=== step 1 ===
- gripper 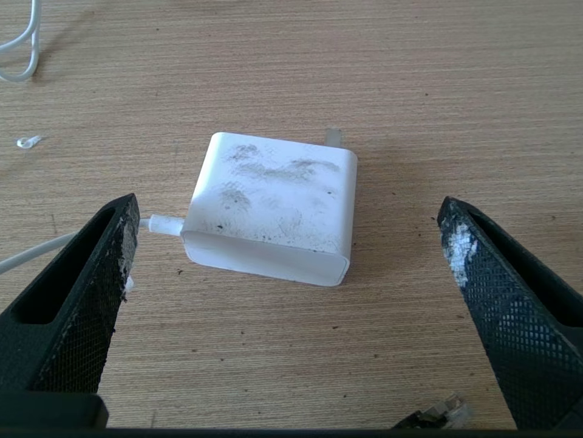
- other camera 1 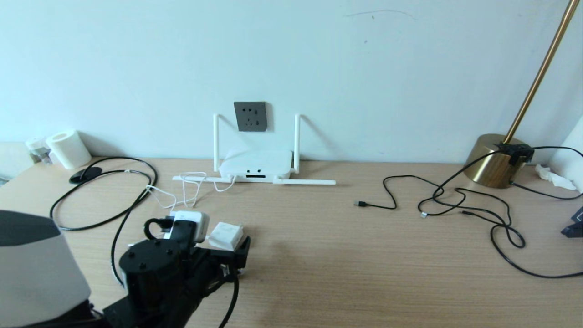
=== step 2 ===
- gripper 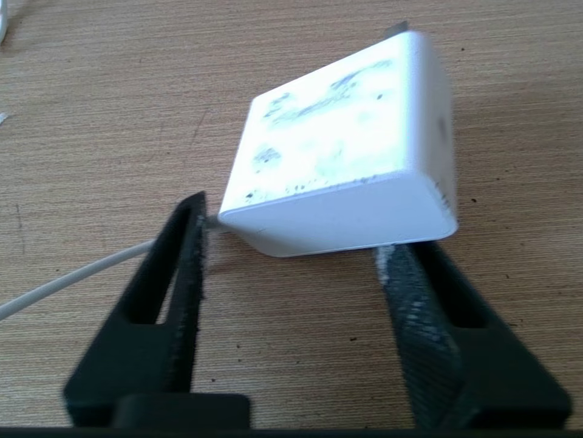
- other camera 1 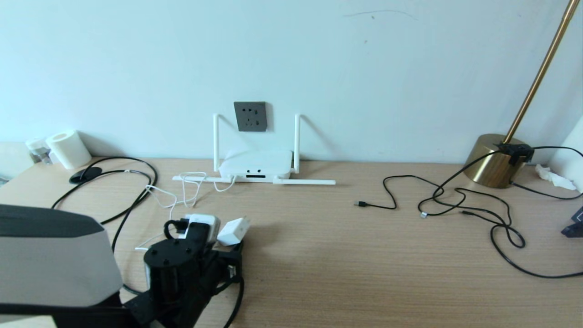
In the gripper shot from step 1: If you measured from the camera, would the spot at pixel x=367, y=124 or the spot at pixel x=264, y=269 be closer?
Of the spot at pixel x=264, y=269 and the spot at pixel x=367, y=124, the one nearer the lens is the spot at pixel x=264, y=269.
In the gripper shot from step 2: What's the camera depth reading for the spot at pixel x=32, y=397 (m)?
The photo places the spot at pixel x=32, y=397 at a depth of 0.099 m.
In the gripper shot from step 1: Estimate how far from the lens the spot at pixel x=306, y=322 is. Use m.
The spot at pixel x=306, y=322 appears at a camera distance of 0.132 m.
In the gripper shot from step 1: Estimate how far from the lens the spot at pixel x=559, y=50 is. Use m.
The camera is separated from the spot at pixel x=559, y=50 by 0.206 m.
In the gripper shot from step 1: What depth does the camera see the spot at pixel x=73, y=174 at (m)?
Seen from the camera, the spot at pixel x=73, y=174 lies at a depth of 0.162 m.
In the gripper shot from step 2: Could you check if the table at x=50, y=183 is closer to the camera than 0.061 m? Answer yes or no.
no
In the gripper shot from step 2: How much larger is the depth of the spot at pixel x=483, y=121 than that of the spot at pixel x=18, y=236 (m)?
Along the optical axis, the spot at pixel x=483, y=121 is offset behind the spot at pixel x=18, y=236 by 0.023 m.
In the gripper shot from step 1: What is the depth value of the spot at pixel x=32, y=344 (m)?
The depth of the spot at pixel x=32, y=344 is 0.061 m.
